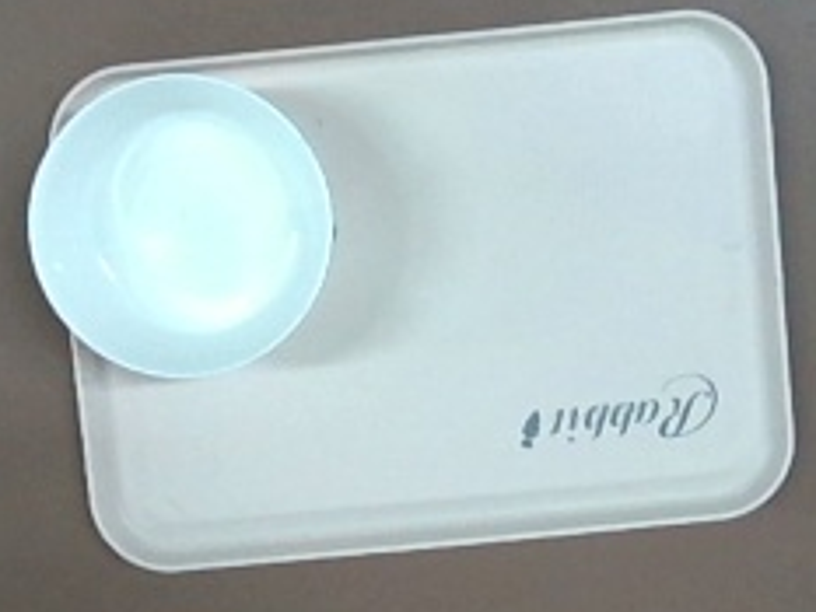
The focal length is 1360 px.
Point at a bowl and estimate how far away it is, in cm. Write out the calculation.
Position in the image: (180, 211)
Edge pixels: (29, 225), (330, 225)
Size in the image = 330 - 29 = 301 px
Physical size: about 12.1 cm
Distance from the camera = focal length * physical size / size in the image = 1360 * 12.1 / 301 = 54.7 cm
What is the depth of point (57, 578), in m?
0.60
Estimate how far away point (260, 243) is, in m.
0.57
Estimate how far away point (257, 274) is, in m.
0.57
